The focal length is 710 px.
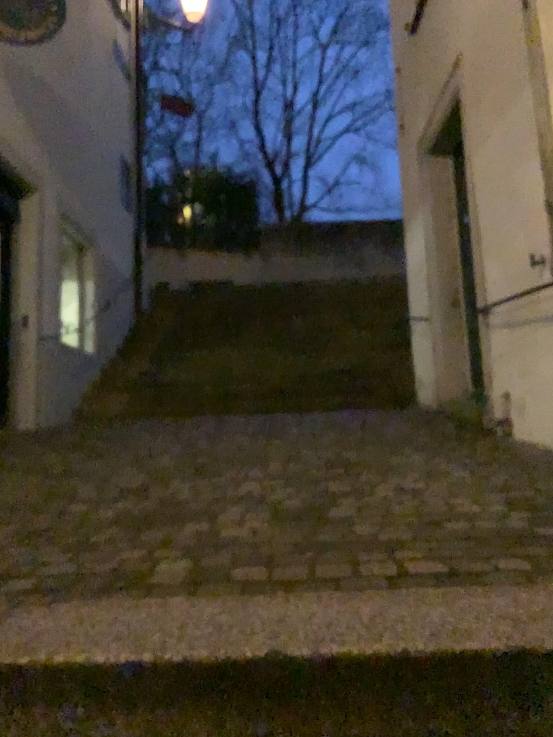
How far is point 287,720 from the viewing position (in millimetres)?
1253

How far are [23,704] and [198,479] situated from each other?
1804mm

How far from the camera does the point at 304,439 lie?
4.11m

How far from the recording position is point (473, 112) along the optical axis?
4.39 metres

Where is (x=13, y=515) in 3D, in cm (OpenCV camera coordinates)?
(-93, 52, 255)

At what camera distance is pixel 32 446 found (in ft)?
14.3

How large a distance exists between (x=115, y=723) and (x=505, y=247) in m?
3.56

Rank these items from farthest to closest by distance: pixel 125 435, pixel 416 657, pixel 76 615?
pixel 125 435, pixel 76 615, pixel 416 657

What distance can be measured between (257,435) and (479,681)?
10.3 ft

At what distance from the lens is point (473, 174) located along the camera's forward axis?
4513 mm

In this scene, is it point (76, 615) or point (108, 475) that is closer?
point (76, 615)

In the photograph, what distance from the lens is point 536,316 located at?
12.1ft

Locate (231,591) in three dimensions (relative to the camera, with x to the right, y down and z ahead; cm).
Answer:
(-10, 49, 160)

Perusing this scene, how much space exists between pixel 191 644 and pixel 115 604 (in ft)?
1.01

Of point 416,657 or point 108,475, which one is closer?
point 416,657

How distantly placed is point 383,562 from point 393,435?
239 cm

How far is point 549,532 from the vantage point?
6.47 ft

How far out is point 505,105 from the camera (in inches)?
155

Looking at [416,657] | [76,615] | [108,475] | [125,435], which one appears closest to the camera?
[416,657]

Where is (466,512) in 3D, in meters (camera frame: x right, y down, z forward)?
(0.60, 0.45, 2.27)

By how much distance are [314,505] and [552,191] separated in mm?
2033

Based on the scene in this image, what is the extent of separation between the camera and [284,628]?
1365mm
